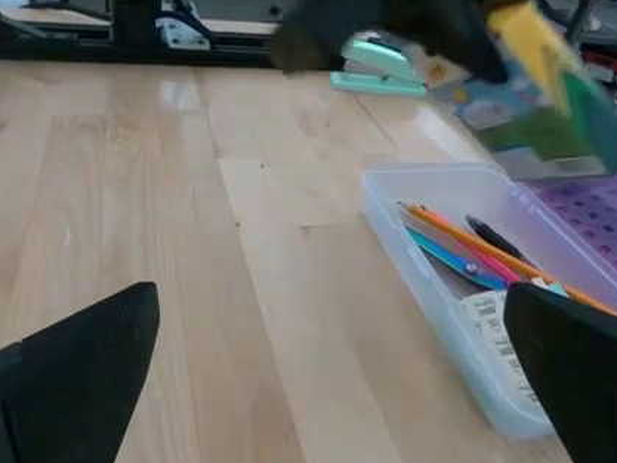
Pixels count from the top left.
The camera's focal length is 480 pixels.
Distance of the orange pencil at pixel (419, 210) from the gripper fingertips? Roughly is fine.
around 28 cm
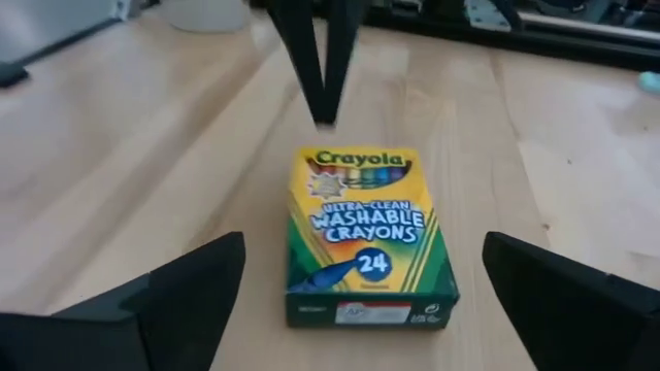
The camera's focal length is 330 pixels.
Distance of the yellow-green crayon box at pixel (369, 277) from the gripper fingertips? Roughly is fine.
around 3 cm
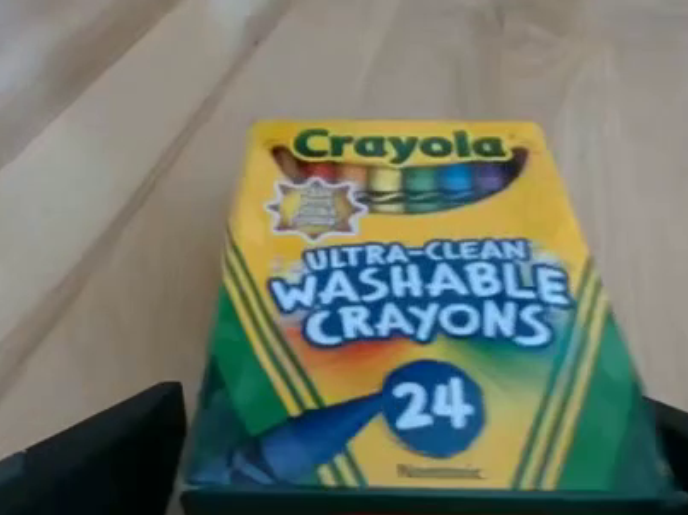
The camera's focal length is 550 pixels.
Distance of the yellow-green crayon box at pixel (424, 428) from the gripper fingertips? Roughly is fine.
around 3 cm
